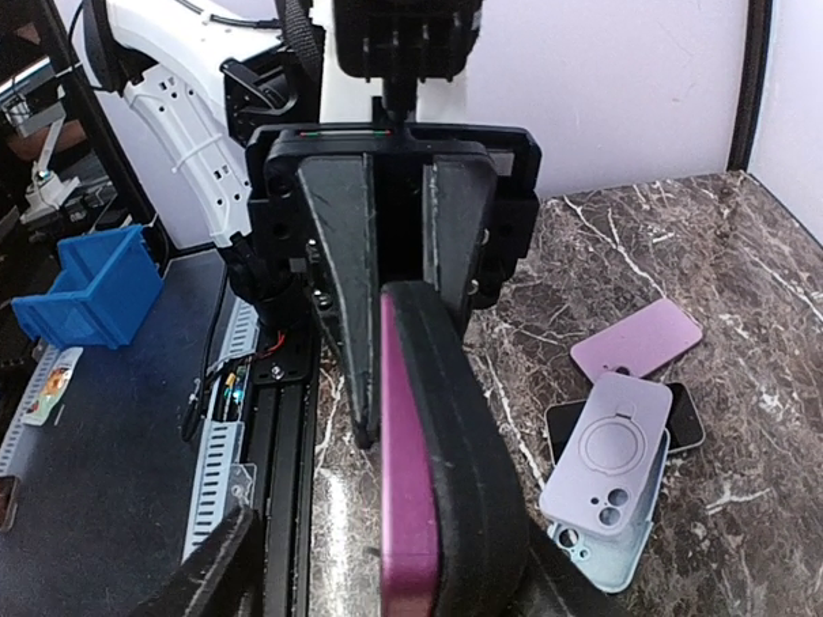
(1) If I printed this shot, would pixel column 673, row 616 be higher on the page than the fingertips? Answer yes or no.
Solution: no
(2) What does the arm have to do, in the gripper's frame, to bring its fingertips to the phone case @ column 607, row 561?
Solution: 179 millimetres to the right, then 226 millimetres down, then 110 millimetres forward
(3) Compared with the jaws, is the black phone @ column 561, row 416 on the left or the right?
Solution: right
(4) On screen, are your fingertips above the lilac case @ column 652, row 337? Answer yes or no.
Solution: no
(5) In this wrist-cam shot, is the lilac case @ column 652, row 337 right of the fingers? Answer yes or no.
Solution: yes
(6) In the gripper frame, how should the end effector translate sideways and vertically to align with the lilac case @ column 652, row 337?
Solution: 285 millimetres to the right, then 138 millimetres down
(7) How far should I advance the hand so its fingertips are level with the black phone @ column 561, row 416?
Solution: approx. 244 millimetres
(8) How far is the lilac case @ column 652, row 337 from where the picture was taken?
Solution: approx. 424 millimetres
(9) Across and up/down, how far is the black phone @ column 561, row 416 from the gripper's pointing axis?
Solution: 168 millimetres to the right, then 184 millimetres down
